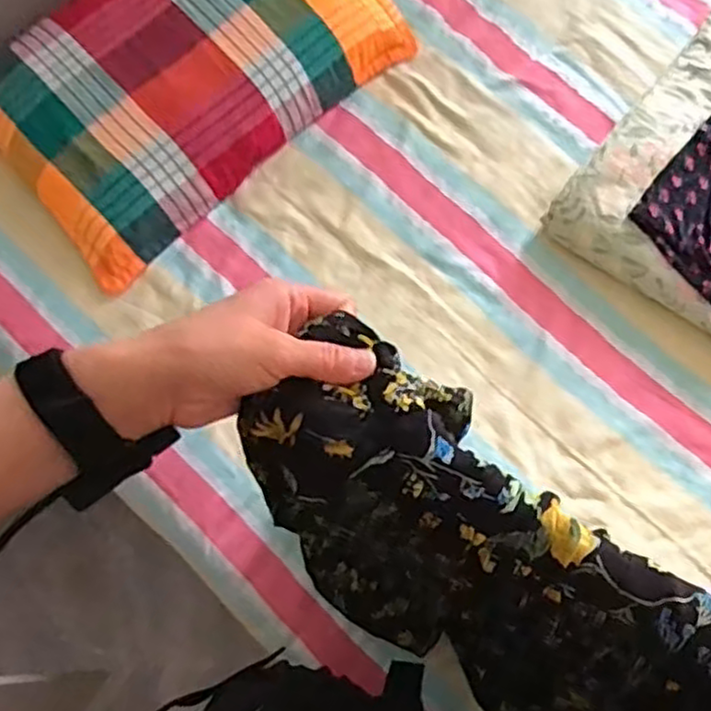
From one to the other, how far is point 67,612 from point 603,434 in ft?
3.33

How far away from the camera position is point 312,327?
1.292 ft

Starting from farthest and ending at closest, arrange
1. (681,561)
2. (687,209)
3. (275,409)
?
(687,209), (681,561), (275,409)

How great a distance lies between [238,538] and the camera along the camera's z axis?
0.97 metres

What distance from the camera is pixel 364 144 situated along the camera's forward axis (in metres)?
1.19

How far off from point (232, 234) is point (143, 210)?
125 mm

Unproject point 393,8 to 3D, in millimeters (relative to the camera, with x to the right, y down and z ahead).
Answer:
(76, -544, 1247)

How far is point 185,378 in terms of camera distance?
0.35 metres

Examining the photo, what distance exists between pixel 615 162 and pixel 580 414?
1.228 feet

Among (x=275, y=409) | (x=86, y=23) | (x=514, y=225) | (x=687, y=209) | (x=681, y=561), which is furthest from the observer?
(x=86, y=23)

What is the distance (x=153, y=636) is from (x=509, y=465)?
81.7cm

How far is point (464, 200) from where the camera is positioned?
113.9cm

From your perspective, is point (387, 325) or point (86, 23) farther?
point (86, 23)

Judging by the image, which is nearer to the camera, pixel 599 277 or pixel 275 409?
pixel 275 409

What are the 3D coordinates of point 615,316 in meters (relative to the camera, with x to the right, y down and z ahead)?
(0.397, -0.055, 1.032)

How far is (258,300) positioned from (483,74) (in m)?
0.97

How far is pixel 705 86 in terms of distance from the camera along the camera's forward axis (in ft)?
3.52

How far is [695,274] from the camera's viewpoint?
0.96m

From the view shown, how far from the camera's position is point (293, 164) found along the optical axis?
3.899ft

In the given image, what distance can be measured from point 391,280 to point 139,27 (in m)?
0.53

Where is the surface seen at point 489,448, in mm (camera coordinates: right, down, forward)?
(197, 137, 982)

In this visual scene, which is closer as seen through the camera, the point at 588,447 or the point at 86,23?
the point at 588,447

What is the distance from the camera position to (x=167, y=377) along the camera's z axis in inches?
13.78
